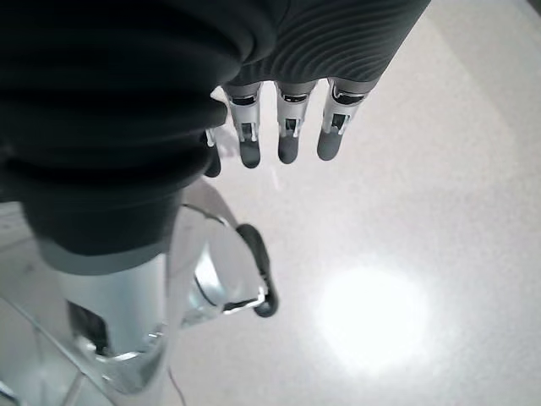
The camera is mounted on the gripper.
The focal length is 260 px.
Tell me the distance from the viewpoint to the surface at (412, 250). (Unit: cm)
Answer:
54.6 centimeters
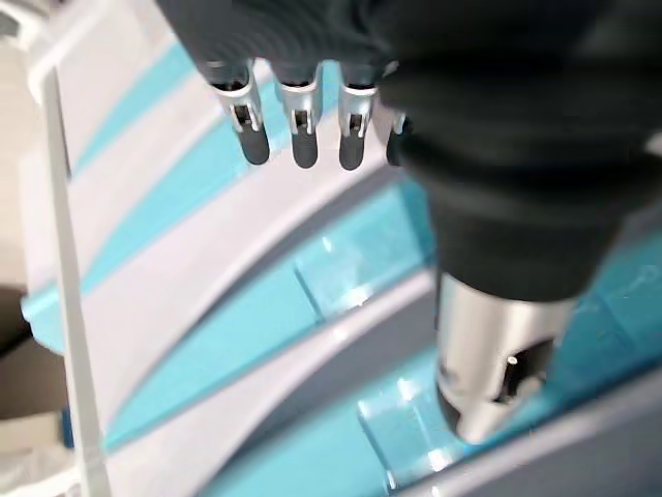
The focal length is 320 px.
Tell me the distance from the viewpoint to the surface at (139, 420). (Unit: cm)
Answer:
23.0 centimeters
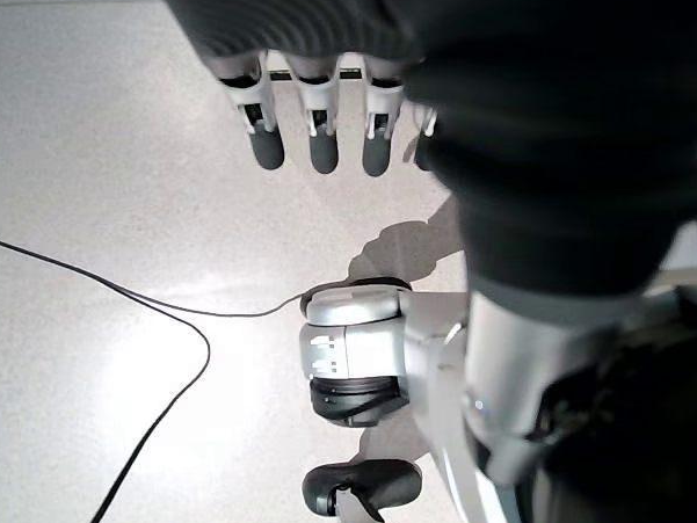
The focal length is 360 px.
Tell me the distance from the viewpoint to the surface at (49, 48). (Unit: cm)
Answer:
67.2 centimeters
